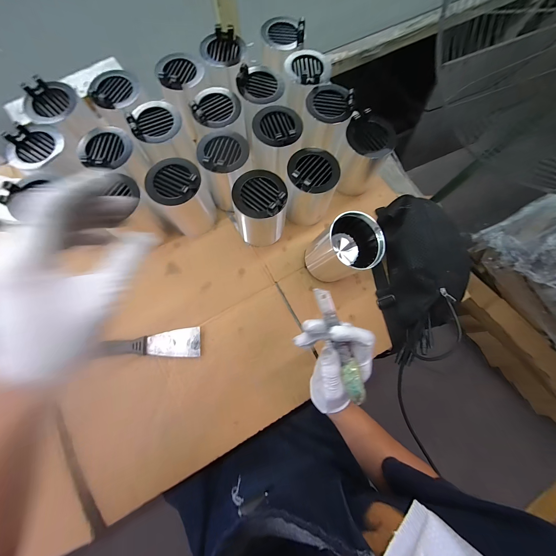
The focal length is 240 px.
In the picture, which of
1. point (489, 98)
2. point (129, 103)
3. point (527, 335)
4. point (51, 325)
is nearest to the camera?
point (51, 325)

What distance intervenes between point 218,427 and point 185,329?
169 mm

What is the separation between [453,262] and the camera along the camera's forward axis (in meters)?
0.40

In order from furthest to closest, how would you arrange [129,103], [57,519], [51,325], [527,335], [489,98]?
[527,335], [489,98], [129,103], [57,519], [51,325]

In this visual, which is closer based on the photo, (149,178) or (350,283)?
(149,178)

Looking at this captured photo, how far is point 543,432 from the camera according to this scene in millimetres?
1155

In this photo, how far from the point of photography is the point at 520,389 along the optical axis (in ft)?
3.92

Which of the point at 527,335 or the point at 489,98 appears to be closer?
the point at 489,98

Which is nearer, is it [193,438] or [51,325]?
[51,325]

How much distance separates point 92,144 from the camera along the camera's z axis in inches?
14.94

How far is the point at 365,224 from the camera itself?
0.38m

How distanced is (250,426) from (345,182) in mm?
483

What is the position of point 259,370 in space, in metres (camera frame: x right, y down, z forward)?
(-0.033, 0.161, 0.410)

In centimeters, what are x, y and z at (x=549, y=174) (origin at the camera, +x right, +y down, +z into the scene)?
(77.4, -29.6, 67.4)

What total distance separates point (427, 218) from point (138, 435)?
587 millimetres

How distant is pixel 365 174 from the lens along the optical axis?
45.3 cm

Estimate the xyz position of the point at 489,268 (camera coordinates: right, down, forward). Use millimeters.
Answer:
(1120, -53, 1249)

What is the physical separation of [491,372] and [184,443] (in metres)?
1.53

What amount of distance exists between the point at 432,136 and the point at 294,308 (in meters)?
1.43

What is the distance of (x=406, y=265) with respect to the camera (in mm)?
402

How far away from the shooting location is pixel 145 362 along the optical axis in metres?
0.41

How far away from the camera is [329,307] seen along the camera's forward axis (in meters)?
0.29

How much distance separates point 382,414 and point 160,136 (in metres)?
0.98
